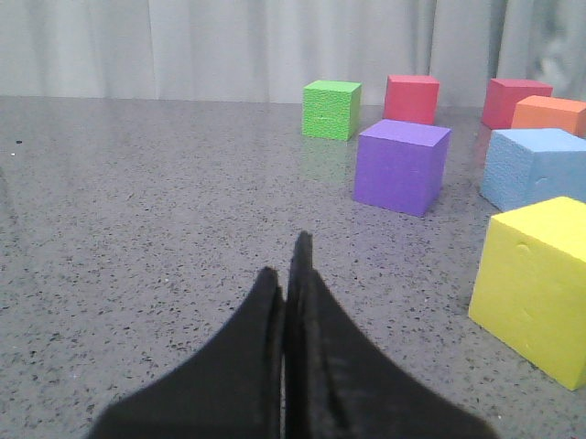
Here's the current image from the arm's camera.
camera-to-surface at (64, 379) distance (millimeters): 203
estimated depth of the surface at (13, 219) (millimeters): 345
more distant of the surface at (427, 276) / the surface at (341, 97): surface at (341, 97)
depth margin the surface at (369, 137) over the surface at (255, 271) (millimeters): 75
camera depth of the surface at (214, 361) (millimeters): 73
